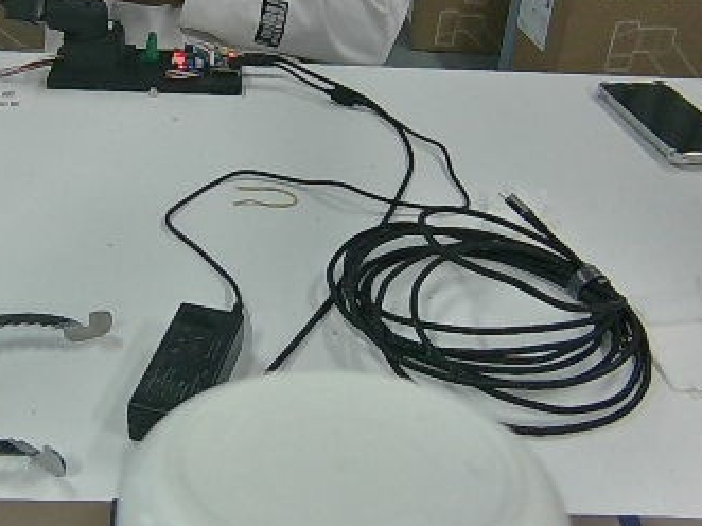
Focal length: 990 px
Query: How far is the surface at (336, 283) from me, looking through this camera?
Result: 73.5 cm.
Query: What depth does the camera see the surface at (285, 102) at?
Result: 98.9 cm.
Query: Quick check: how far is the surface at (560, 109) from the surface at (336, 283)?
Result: 40.6 cm.
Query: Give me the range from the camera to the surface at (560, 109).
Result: 102.8 cm.
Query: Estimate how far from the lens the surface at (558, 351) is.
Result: 68.8 cm.
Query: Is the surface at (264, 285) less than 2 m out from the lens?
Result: Yes.
